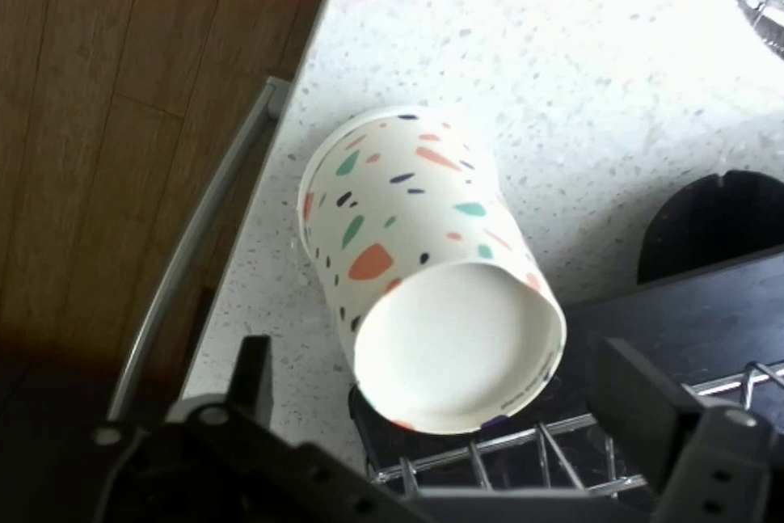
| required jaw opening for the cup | 6.2 cm |
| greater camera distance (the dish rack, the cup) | the dish rack |
